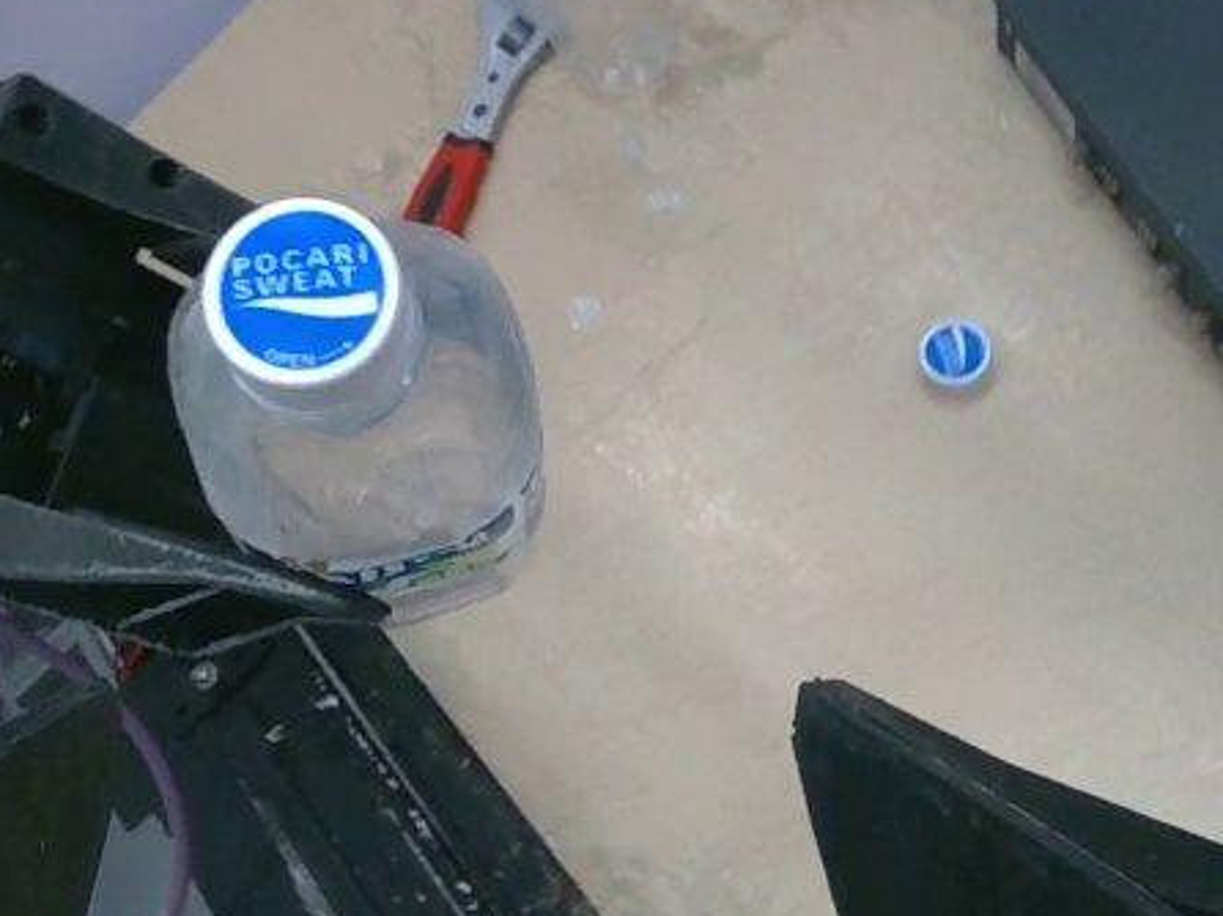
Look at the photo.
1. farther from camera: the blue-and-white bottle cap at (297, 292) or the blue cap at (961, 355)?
The blue cap.
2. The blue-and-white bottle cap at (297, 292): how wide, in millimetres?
Around 29 millimetres across.
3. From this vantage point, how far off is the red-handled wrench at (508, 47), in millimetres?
Its depth is about 666 millimetres.
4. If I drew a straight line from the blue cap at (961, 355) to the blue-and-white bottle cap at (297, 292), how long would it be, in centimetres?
Around 40.9 centimetres.
